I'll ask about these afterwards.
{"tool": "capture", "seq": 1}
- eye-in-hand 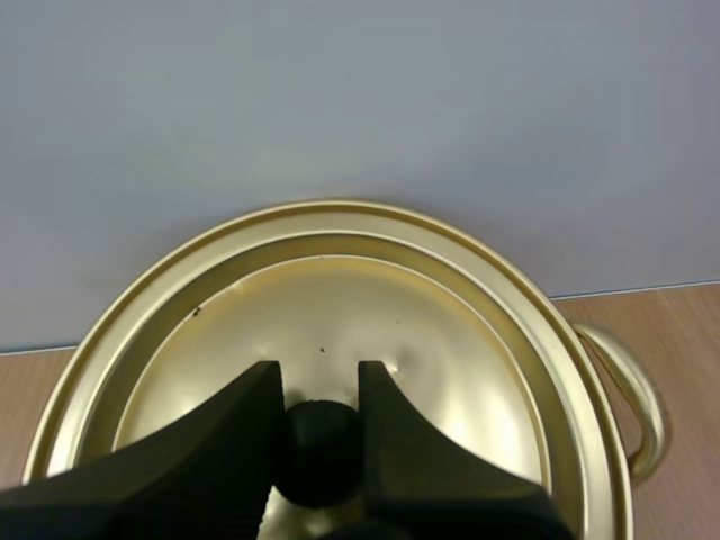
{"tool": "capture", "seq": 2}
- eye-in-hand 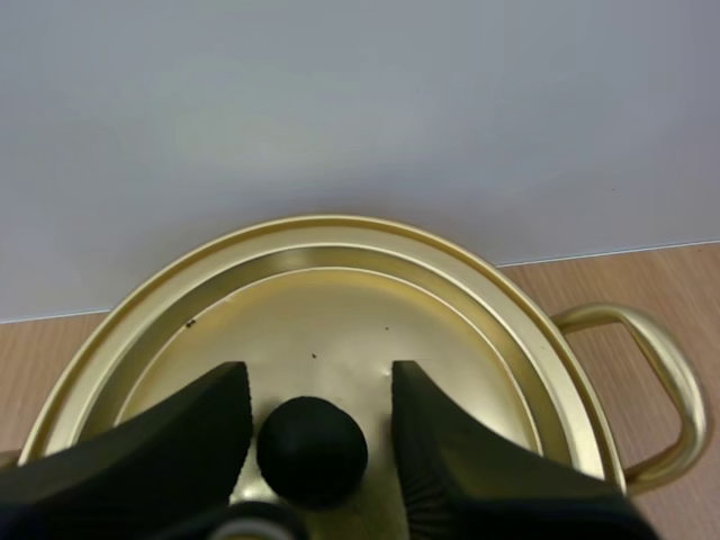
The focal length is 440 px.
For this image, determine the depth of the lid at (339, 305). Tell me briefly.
Roughly 6.1 inches.
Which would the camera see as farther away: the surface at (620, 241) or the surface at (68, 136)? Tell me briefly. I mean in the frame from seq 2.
The surface at (620, 241) sits farther back.
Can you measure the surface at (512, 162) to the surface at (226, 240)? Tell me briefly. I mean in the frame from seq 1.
roughly 4.4 inches
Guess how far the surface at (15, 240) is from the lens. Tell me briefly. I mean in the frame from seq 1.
Estimated at 6.6 inches.
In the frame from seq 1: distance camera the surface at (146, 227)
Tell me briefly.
6.6 inches, roughly.
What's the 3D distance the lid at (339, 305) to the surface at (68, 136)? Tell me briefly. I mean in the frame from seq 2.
About 3.9 inches apart.
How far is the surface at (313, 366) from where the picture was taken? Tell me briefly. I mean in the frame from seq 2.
5.7 inches, roughly.
